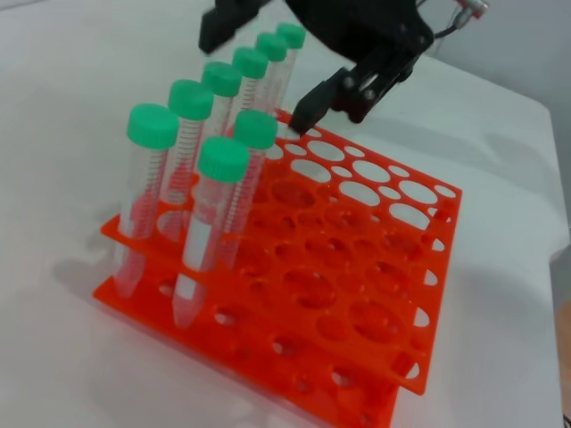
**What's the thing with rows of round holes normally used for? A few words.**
holding test tubes upright

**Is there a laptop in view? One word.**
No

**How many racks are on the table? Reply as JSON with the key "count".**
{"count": 1}

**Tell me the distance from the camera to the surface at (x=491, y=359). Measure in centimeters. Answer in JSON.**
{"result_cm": 35.2}

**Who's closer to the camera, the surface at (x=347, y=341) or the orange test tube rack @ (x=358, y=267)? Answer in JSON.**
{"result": "surface at (x=347, y=341)"}

